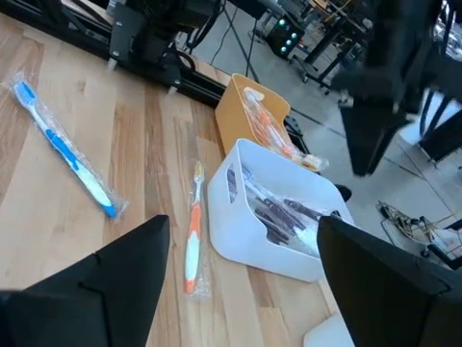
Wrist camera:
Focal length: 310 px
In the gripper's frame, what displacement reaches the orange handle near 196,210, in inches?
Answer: left by 1.3 in, down by 4.9 in, forward by 10.1 in
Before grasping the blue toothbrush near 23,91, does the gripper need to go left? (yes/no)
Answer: yes
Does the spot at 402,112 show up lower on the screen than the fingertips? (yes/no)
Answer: no
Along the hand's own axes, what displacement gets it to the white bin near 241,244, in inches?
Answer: right by 0.7 in, down by 5.5 in, forward by 8.1 in
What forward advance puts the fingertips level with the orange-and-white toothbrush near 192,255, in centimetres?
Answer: around 19.1 cm
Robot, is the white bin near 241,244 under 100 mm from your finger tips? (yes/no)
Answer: no
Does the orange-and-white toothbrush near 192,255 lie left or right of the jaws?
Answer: left
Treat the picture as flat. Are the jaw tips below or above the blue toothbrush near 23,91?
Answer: below
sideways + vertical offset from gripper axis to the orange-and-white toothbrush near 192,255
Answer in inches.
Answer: left by 1.4 in, down by 5.7 in
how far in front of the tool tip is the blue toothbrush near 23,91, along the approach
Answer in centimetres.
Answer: around 25.4 cm
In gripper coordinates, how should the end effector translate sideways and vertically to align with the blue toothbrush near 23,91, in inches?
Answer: left by 8.7 in, up by 0.9 in
